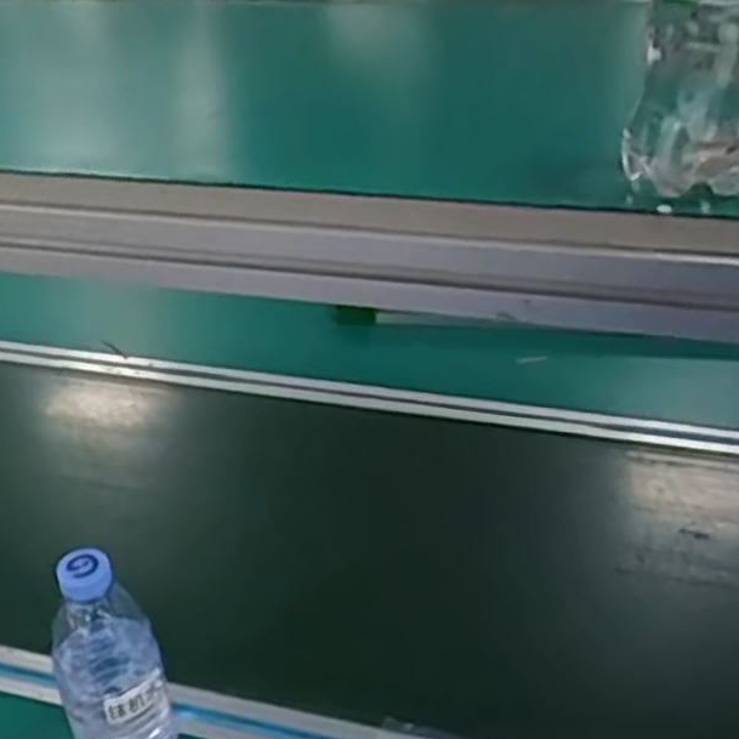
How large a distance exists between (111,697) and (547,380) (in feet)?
2.26

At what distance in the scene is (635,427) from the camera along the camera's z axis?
1.04m

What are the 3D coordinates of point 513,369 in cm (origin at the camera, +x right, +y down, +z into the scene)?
(17.7, 0.2, 113.5)

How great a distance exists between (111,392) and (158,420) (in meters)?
0.07

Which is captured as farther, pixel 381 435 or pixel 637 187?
pixel 381 435

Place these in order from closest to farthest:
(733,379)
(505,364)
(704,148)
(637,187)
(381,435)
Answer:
(704,148), (637,187), (733,379), (381,435), (505,364)

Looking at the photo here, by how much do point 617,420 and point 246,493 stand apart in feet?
1.43

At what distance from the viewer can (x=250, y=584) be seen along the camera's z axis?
1052 millimetres

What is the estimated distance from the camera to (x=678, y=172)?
413 mm

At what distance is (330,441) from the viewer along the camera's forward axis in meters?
0.99

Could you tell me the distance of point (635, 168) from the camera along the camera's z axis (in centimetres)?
43.1

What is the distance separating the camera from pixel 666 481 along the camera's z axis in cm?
98.0

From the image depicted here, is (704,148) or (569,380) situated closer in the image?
(704,148)

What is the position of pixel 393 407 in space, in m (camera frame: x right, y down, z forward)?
(0.026, 0.045, 1.027)

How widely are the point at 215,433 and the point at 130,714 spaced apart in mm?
496

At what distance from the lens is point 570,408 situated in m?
1.11

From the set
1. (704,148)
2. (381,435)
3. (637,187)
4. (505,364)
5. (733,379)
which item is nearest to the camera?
(704,148)

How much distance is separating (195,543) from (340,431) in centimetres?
23.3

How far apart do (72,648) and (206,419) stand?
49.4 centimetres

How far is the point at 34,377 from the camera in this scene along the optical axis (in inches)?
42.56

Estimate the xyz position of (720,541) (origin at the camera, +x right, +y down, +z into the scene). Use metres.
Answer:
(0.331, 0.166, 0.871)

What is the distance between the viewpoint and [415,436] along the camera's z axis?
3.237 ft

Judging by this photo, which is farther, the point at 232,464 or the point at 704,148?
the point at 232,464
